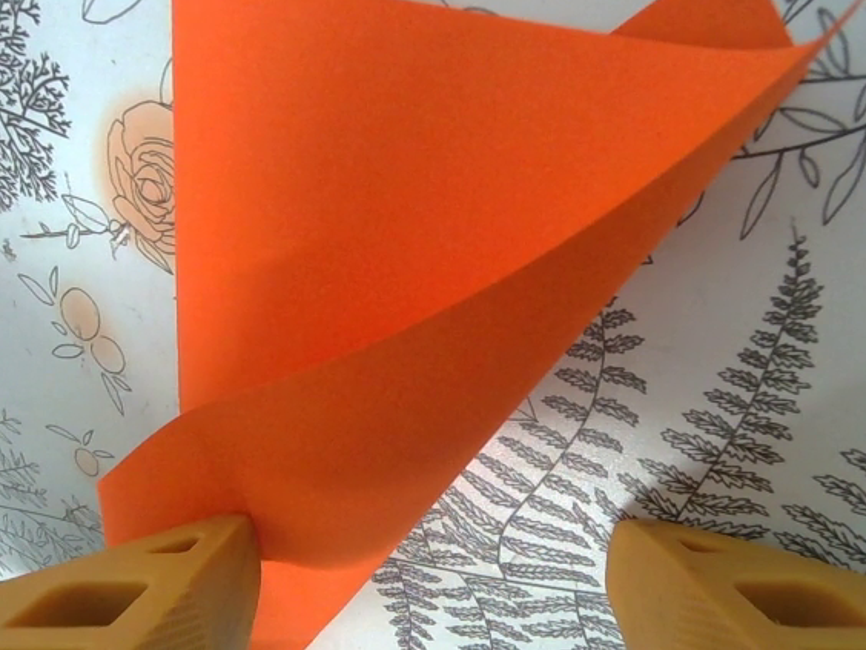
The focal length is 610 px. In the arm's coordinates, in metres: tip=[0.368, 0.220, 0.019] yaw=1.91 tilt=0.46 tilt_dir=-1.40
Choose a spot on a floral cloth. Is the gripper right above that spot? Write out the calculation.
Floral cloth: at (805, 340)
Where the gripper would land: (465, 508)
Offset right in the image ≈ 0.042 m
Offset up in the image ≈ 0.039 m
Image right, in the arm's axes = (cos(yaw), sin(yaw)) = (cos(1.91), sin(1.91)) = (-0.333, 0.943)
Image up, in the arm's axes = (-sin(yaw), cos(yaw)) = (-0.943, -0.333)
Move = offset right · image right + offset up · image up = 0.042 · (-0.333, 0.943) + 0.039 · (-0.943, -0.333) = (-0.051, 0.027) m
Goal = tip + move = (0.368, 0.220) + (-0.051, 0.027) = (0.317, 0.247) m
Distance to move = √((-0.051)² + 0.027²) = 0.058 m
Lined up (within 0.02 m)? 0.058 ≥ 0.02, so no
